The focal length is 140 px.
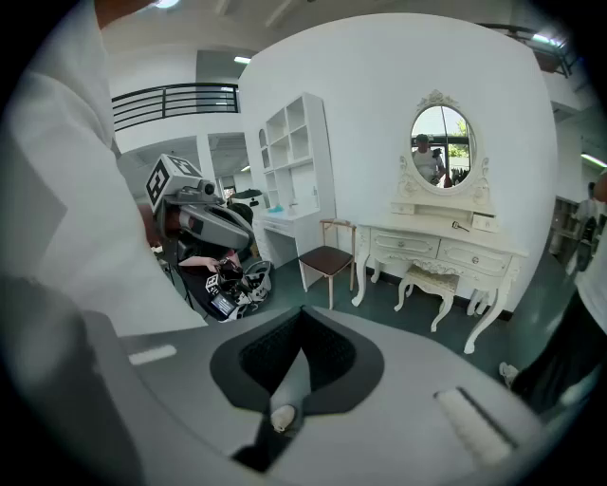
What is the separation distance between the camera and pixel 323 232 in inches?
57.57

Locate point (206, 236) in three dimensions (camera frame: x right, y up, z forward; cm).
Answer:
(-11.3, 0.4, 14.8)

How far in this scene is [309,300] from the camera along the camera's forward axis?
1.39 metres

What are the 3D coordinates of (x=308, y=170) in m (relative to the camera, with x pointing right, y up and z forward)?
(0.065, 0.893, 1.713)

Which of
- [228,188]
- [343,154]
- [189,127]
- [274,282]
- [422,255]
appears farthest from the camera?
[228,188]

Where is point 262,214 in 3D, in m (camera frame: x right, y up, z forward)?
(-0.509, 0.316, 1.711)

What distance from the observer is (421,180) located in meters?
0.84

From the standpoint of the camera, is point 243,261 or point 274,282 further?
point 243,261

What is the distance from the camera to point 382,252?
878 millimetres

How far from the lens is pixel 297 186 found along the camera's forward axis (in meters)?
1.98

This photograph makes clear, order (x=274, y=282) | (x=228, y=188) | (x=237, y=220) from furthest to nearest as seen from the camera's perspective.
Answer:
(x=228, y=188)
(x=274, y=282)
(x=237, y=220)

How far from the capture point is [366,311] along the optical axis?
3.789 feet

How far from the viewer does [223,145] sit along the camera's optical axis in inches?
114.56

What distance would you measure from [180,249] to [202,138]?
11.932 feet

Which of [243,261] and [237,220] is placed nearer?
[237,220]

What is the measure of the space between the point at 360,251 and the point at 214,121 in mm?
3796

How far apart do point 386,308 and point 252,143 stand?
3.38 m

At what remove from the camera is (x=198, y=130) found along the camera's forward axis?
2161 millimetres

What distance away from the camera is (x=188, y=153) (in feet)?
8.49

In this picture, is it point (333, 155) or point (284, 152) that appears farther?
point (284, 152)

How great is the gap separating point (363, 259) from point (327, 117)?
151.6 centimetres

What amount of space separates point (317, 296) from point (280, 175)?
163.3cm

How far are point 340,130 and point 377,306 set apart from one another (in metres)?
1.77
